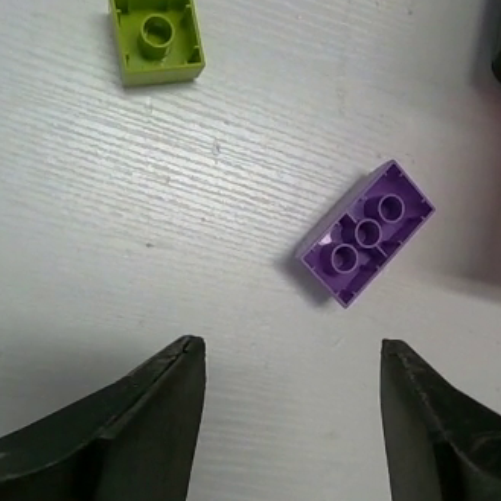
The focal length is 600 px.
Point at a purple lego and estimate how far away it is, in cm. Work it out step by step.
Location: (364, 232)
Edge pixels: (319, 279), (414, 184)
Size in the image = sqrt((414 - 319)^2 + (279 - 184)^2) = 134 px
True size ≈ 6.1 cm
Depth = focal length * true size / size in the image = 600 * 6.1 / 134 = 27.3 cm
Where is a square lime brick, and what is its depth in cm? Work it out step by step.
Location: (156, 23)
Edge pixels: (117, 41), (196, 27)
Size in the image = sqrt((196 - 117)^2 + (41 - 27)^2) = 80 px
True size ≈ 3.2 cm
Depth = focal length * true size / size in the image = 600 * 3.2 / 80 = 24.0 cm
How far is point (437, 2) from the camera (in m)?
0.297
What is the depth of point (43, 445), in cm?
7.9
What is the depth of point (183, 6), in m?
0.240
